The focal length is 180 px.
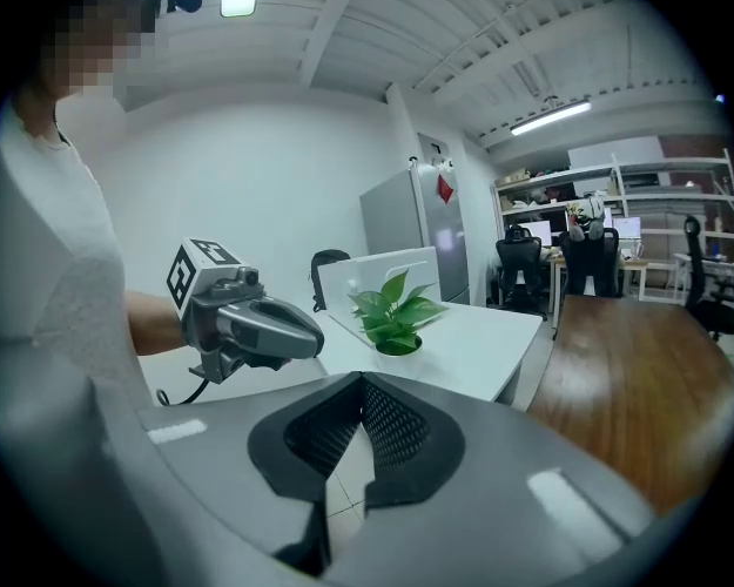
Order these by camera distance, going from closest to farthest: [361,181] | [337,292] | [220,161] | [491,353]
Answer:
[491,353] → [337,292] → [220,161] → [361,181]

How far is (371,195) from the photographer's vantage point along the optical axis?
1.188m

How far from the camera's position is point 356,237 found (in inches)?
53.20

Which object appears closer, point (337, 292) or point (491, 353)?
point (491, 353)

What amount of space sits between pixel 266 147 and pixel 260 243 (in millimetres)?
745

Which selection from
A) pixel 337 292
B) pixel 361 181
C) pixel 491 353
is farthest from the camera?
pixel 361 181

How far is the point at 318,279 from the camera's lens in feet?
3.288

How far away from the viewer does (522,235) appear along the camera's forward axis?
5.138 feet

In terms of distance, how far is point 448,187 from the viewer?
3.262 ft

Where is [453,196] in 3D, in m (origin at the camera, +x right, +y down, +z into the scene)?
(0.605, -0.670, 1.073)

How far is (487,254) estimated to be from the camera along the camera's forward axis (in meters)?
2.282

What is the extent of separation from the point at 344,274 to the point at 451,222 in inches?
36.36

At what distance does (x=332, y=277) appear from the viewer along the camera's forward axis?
655mm

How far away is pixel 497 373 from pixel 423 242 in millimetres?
806

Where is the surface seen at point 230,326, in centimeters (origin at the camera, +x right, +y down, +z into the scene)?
(-12.4, 3.1, 13.9)

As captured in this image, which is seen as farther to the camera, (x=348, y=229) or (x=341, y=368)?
(x=348, y=229)

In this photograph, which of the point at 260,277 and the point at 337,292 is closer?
the point at 337,292

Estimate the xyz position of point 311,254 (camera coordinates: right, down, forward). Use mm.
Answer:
(-387, -275, 1199)

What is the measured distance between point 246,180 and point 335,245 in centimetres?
79.2

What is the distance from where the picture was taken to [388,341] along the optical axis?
1.096ft

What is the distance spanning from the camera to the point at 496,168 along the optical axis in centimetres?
260.7

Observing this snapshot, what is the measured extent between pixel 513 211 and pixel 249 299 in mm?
3518

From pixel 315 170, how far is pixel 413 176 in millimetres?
762
